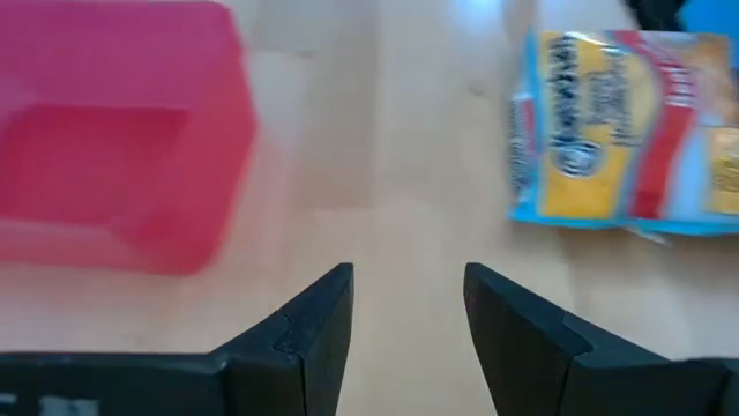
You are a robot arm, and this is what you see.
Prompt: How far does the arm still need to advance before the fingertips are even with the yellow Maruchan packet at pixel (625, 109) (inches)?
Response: Roughly 3.7 inches.

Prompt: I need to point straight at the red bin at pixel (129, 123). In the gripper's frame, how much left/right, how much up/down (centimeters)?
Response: Left 16.6 centimeters, up 2.8 centimeters.

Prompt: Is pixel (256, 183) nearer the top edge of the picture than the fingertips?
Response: Yes.

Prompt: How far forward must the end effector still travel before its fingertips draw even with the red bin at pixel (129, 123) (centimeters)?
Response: Roughly 14.6 centimeters.

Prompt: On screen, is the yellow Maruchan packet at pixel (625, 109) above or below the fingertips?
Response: Above.

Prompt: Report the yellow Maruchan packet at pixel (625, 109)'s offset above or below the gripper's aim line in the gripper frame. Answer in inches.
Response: Up 1.6 inches.

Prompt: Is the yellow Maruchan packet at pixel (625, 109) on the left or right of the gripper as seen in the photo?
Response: Right.

